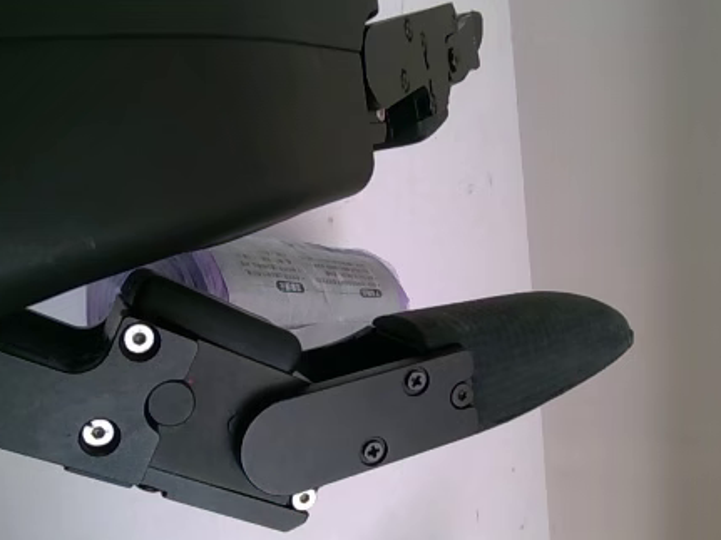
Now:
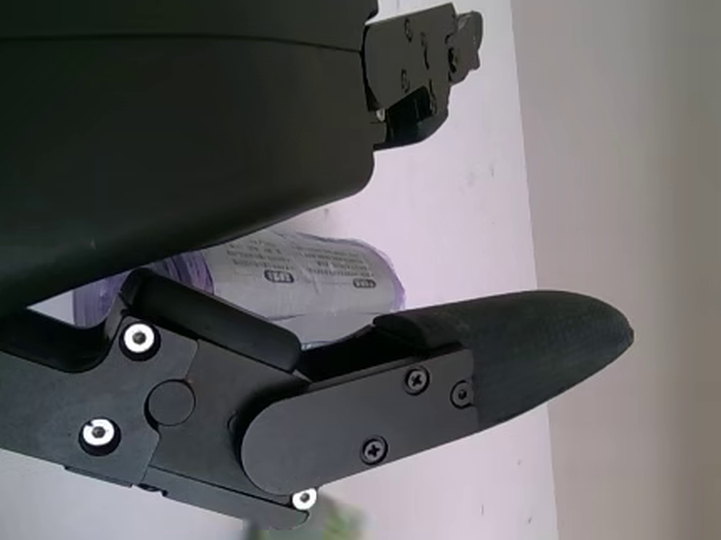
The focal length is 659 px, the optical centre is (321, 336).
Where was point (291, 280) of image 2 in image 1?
[302, 290]
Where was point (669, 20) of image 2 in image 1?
[668, 35]
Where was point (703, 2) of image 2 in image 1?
[701, 17]
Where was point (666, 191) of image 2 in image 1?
[662, 202]
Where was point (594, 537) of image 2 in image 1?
out of view
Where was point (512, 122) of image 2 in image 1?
[512, 132]
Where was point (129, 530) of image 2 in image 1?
[137, 535]
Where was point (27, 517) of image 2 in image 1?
[39, 522]
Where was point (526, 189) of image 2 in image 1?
[524, 198]
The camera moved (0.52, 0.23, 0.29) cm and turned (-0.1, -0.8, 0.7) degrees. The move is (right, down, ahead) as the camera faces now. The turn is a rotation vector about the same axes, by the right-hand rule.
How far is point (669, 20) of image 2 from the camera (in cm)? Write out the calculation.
Match in image 1: (668, 35)
Lens distortion: small
Without the rotation = (668, 35) rotated by (0.1, 0.8, -0.7) degrees = (676, 27)
Parallax in x = 676 - 669 = 7 px, too small to triangulate
Depth by eye: about 39.3 cm
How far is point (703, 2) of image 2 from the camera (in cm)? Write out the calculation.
Match in image 1: (701, 17)
Lens distortion: small
Without the rotation = (701, 17) rotated by (0.1, 0.8, -0.7) degrees = (710, 8)
Parallax in x = 710 - 703 = 7 px, too small to triangulate
Depth by eye: about 38.4 cm
